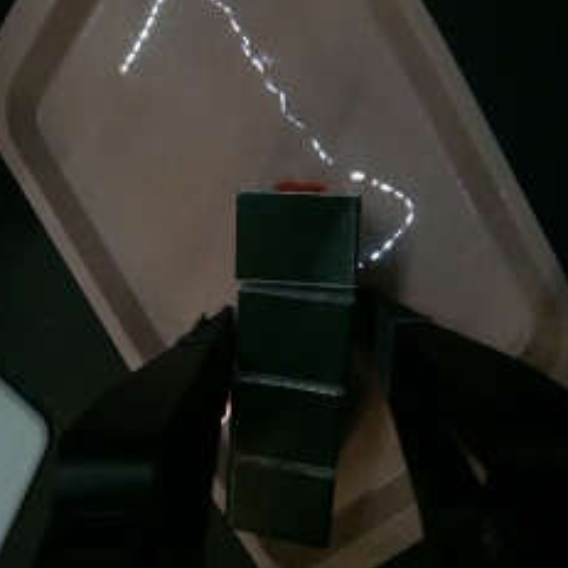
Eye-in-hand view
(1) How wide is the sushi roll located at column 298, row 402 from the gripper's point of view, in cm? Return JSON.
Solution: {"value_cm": 3.5}
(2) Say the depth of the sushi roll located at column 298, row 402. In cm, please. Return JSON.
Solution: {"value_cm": 12.0}
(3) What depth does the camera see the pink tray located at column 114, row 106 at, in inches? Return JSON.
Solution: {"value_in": 6.4}
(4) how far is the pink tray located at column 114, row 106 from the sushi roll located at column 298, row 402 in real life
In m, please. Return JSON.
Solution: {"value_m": 0.120}
